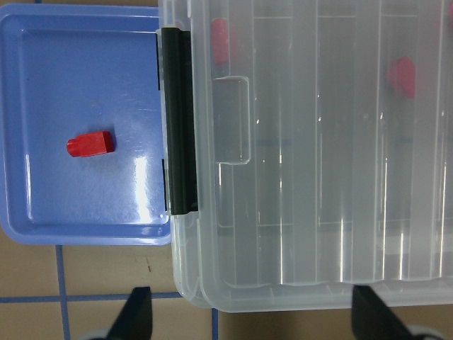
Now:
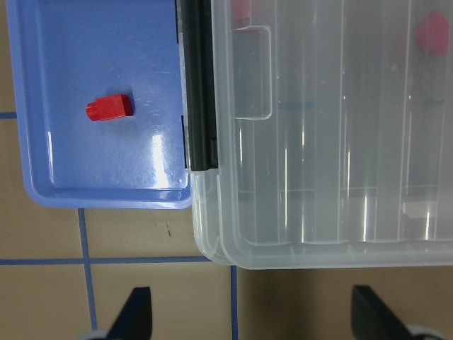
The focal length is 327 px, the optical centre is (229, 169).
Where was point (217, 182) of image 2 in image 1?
[197, 225]
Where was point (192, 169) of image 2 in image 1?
[172, 212]
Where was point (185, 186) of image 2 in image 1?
[165, 222]
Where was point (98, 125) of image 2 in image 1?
[79, 161]
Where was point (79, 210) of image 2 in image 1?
[57, 246]
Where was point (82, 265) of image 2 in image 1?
[58, 302]
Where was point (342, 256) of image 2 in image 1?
[320, 298]
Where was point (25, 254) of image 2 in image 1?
out of view
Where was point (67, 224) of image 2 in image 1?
[44, 261]
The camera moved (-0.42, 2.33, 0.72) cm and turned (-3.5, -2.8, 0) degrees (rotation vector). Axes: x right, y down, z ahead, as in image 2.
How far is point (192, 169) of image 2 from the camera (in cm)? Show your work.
Same point in image 1: (172, 212)
Lens distortion: small
With the camera's turn undone = (172, 212) rotated by (3.5, 2.8, 0) degrees = (189, 192)
Disparity in y = 192 - 169 = 23 px
Pixels from centre = 192 - 169 = 23 px
Depth = (focal length * move down - pixels from centre * move ahead) / disparity = (327 * 2.33 - 23 * 0.72) / 23 = (761.91 - 16.56) / 23 = 745.35 / 23 = 32.4 cm
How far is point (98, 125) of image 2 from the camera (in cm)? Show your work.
Same point in image 1: (79, 161)
Lens distortion: small
With the camera's turn undone = (79, 161) rotated by (3.5, 2.8, 0) degrees = (97, 141)
Disparity in y = 141 - 125 = 16 px
Pixels from centre = 141 - 169 = -28 px
Depth = (focal length * move down - pixels from centre * move ahead) / disparity = (327 * 2.33 - (-28) * 0.72) / 16 = (761.91 - (-20.16)) / 16 = 782.07 / 16 = 48.9 cm
